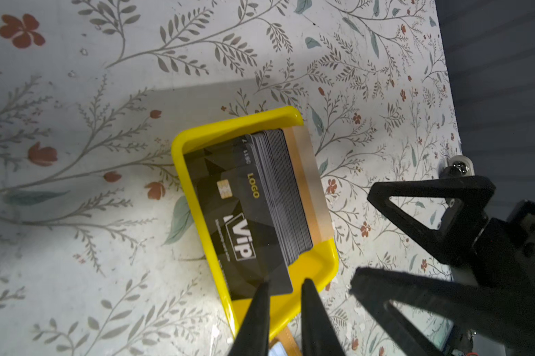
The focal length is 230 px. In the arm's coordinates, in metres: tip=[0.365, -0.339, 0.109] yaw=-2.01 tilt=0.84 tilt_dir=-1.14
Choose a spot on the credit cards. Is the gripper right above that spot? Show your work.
Credit cards: pixel (278, 190)
Going straight down, the gripper lands at: (213, 255)
Error right in the image ≈ 0.029 m
Error up in the image ≈ 0.041 m
Image right, in the arm's axes = (cos(yaw), sin(yaw)) = (cos(-2.01), sin(-2.01)) = (-0.425, -0.905)
Image up, in the arm's axes = (-sin(yaw), cos(yaw)) = (0.905, -0.425)
Move = error right × image right + error up × image up = 0.029 × (-0.425, -0.905) + 0.041 × (0.905, -0.425) = (0.025, -0.044) m
New position = tip + move = (0.365, -0.339) + (0.025, -0.044) = (0.390, -0.383) m
Length of the move = √(0.025² + (-0.044)²) = 0.051 m
Lined up (within 0.02 m)? 0.051 ≥ 0.02, so no
